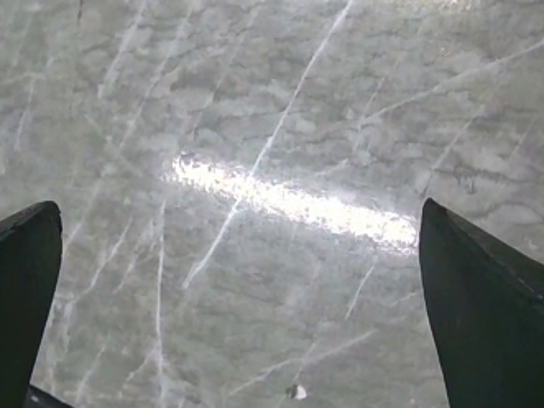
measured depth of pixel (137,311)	37.8 cm
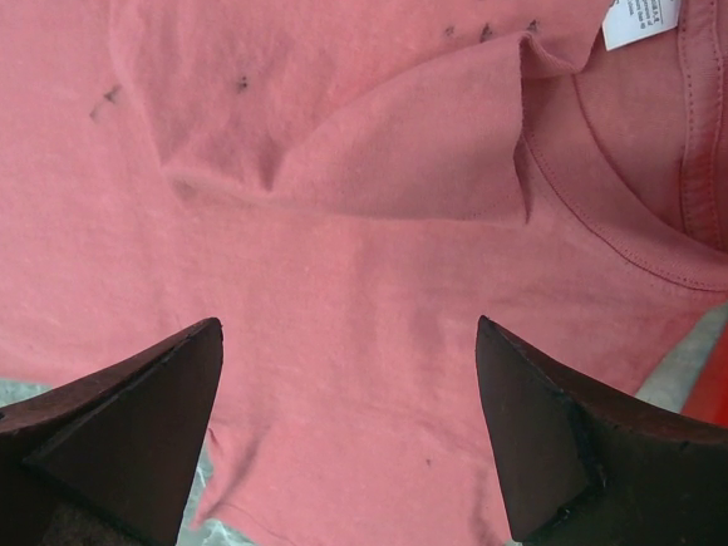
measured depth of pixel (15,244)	28.2 cm
